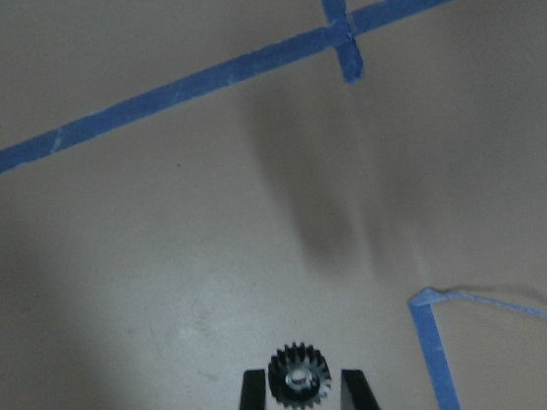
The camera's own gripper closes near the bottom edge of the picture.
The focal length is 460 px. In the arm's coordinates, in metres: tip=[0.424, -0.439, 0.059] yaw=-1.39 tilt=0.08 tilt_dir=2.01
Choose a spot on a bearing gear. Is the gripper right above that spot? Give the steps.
Bearing gear: pixel (297, 373)
Spot straight below the gripper: (303, 373)
Gap right in the image ≈ -0.002 m
Gap up in the image ≈ -0.001 m
Image right, in the arm's axes = (cos(yaw), sin(yaw)) = (cos(-1.39), sin(-1.39)) = (0.180, -0.984)
Image up, in the arm's axes = (-sin(yaw), cos(yaw)) = (0.984, 0.180)
Move = gap right × image right + gap up × image up = -0.002 × (0.180, -0.984) + (-0.001) × (0.984, 0.180) = (-0.001, 0.002) m
Goal = tip + move = (0.424, -0.439) + (-0.001, 0.002) = (0.423, -0.437) m
Distance to move = √((-0.001)² + 0.002²) = 0.002 m
Lined up (within 0.02 m)? 0.002 < 0.02, so yes
